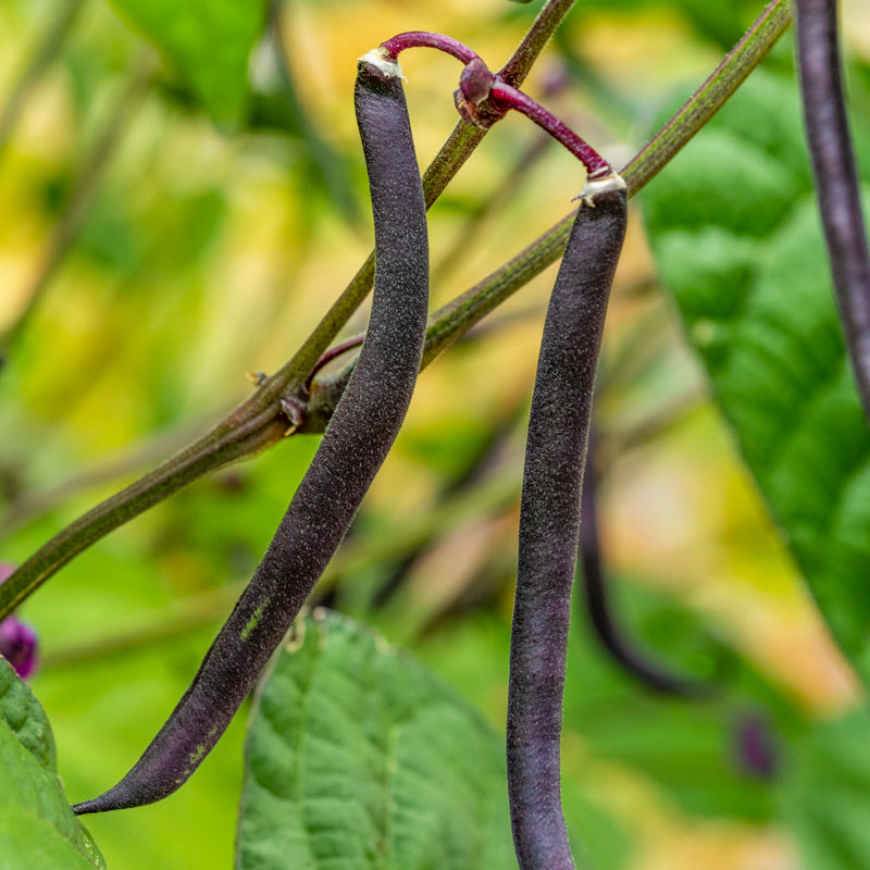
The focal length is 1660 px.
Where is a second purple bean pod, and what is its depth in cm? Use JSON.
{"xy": [328, 464], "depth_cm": 25.0}
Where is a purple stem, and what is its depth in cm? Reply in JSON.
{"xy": [549, 125], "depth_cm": 25.9}
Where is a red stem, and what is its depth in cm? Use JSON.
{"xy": [429, 42], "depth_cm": 26.5}
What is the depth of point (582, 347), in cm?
25.1
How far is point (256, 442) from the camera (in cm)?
28.5
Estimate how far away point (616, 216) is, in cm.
25.1
